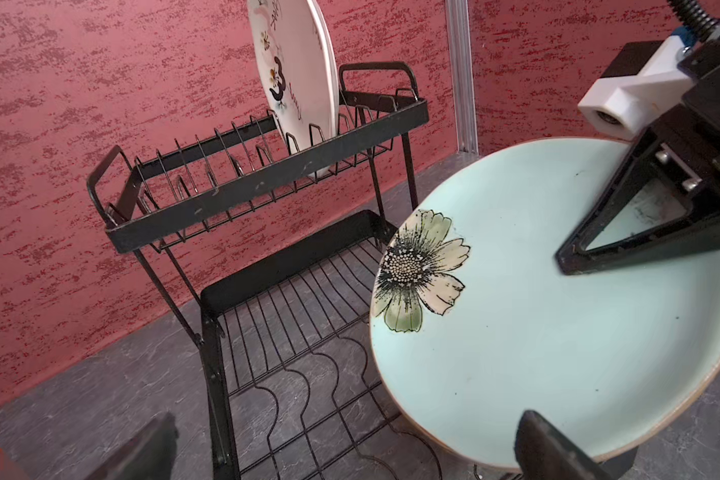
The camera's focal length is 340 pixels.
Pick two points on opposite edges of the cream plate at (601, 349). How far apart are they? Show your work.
True span ≈ 19.0 cm
Edge pixels: (427, 198), (670, 421)
Span in pixels = √((670 − 427)² + (421 − 198)²) = 330 px
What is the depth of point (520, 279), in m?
0.212
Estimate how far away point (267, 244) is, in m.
0.683
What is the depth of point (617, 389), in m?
0.149
